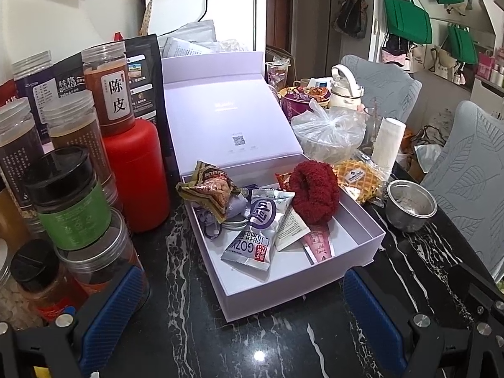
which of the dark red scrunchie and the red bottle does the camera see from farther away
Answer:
the dark red scrunchie
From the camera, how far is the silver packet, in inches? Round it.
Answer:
13 inches
